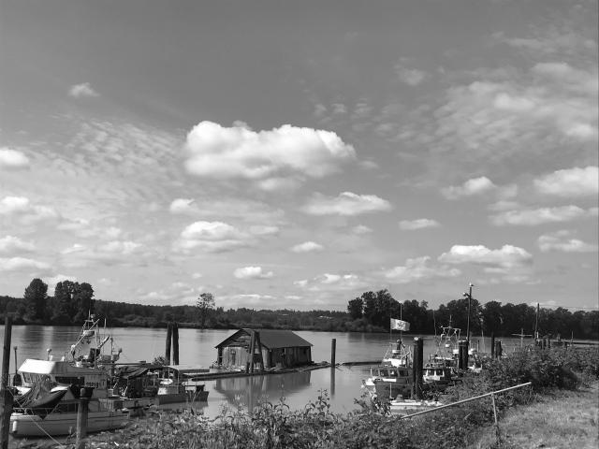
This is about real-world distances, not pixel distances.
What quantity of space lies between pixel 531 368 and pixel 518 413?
498 cm

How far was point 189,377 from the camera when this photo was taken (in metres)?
51.2

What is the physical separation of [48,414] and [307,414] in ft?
73.5

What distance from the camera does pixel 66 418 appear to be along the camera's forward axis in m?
30.3

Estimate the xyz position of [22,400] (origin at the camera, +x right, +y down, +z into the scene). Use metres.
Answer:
(-14.28, 9.11, 30.52)

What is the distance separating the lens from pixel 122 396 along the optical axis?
36594 millimetres

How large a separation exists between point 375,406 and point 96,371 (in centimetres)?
2599

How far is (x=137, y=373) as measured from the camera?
130ft

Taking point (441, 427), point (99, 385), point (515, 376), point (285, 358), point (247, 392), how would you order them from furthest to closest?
point (285, 358) → point (247, 392) → point (99, 385) → point (515, 376) → point (441, 427)

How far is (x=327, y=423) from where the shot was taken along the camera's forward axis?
12.3 metres

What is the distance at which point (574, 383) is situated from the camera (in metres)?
22.1

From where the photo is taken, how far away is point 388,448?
11.4 meters

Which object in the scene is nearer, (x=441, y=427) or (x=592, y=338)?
(x=441, y=427)

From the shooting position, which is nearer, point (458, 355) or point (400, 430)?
point (400, 430)

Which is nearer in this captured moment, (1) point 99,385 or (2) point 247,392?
(1) point 99,385

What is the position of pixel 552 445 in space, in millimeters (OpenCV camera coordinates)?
(5524, 4829, 12898)

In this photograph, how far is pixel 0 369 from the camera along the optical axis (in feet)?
165

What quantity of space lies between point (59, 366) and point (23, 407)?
3.69 metres

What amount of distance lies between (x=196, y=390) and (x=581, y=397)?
27.4m

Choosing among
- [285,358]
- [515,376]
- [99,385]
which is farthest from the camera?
[285,358]

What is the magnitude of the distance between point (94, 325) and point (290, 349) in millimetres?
30697

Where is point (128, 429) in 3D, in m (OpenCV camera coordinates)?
(-3.55, 4.27, 12.30)

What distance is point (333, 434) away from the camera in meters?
11.6
